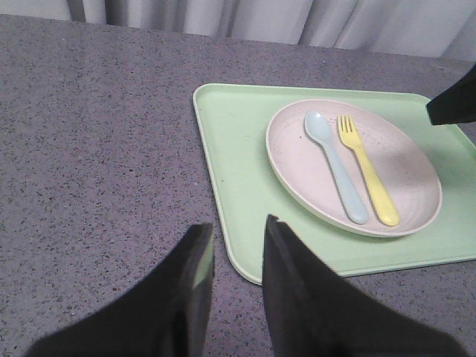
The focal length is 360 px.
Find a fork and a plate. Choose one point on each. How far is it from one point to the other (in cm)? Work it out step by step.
Fork: at (385, 210), depth ~ 38.3 cm
Plate: at (407, 174), depth ~ 43.1 cm
Offset across the image ~ 5.7 cm
Depth offset = 43.1 - 38.3 = 4.8 cm
Distance = sqrt(offset across the image**2 + depth offset**2) = sqrt(5.7**2 + 4.8**2) = 7.5 cm
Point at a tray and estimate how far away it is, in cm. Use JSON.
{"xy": [235, 113], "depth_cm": 44.9}
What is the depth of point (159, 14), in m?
0.552
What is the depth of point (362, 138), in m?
0.463
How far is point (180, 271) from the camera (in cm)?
8.4
